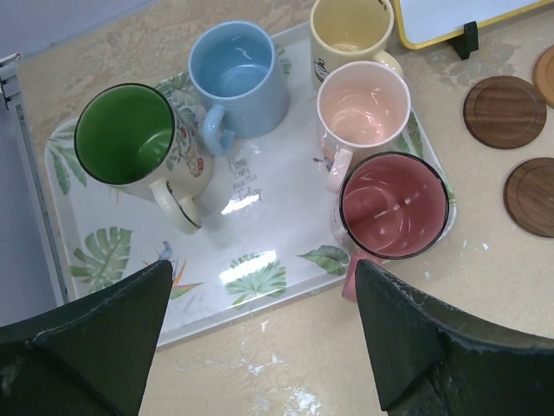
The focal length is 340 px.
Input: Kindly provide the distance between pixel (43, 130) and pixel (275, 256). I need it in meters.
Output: 0.368 m.
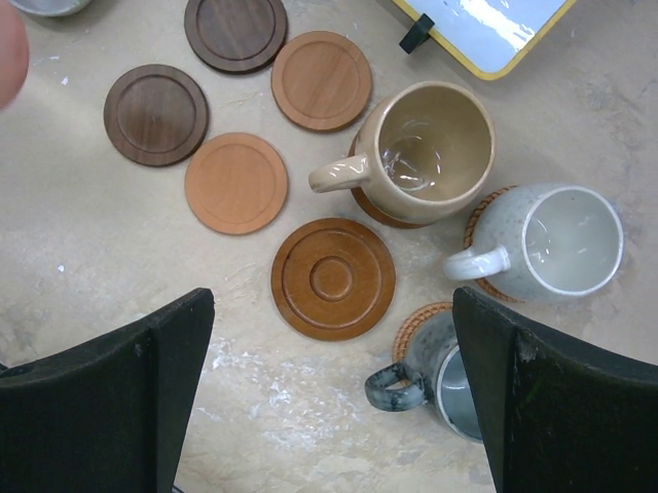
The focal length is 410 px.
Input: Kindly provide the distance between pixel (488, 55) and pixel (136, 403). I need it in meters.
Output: 0.364 m.
